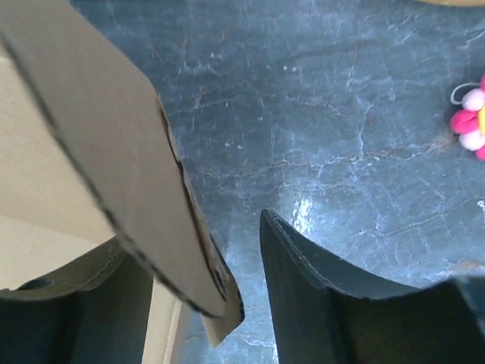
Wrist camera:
The left-right offset of the flower toy @ (476, 122) with respect to the end effector is 19 centimetres right.
Along the gripper's pointing direction, the flower toy @ (476, 122) lies ahead of the fingertips by 10 centimetres.
